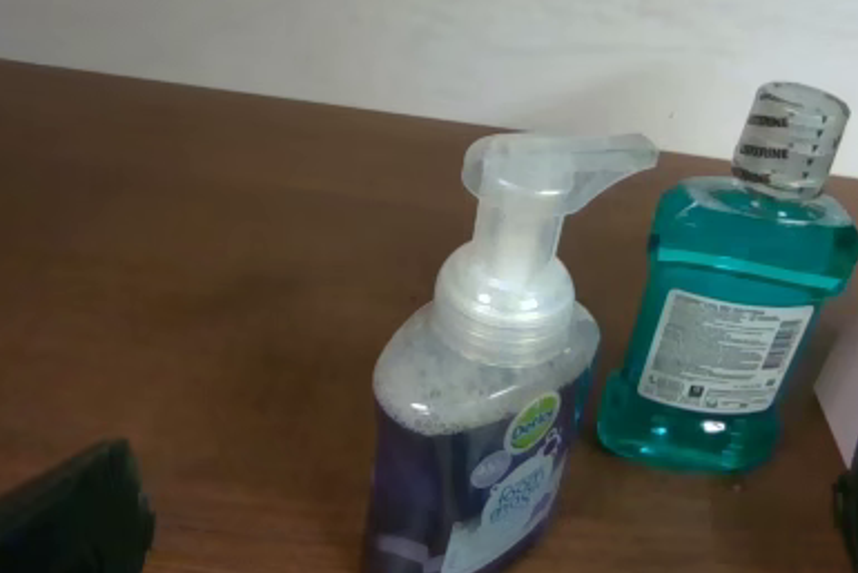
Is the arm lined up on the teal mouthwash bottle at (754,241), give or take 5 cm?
Nope

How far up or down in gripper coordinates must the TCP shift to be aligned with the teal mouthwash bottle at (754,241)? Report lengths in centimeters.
Move the gripper 4.8 cm down.

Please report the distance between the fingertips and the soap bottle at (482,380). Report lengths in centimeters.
About 11.1 cm from the soap bottle at (482,380).

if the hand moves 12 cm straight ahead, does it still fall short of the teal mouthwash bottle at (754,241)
Yep

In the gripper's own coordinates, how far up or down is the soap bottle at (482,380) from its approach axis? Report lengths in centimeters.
Go 5.9 cm down.

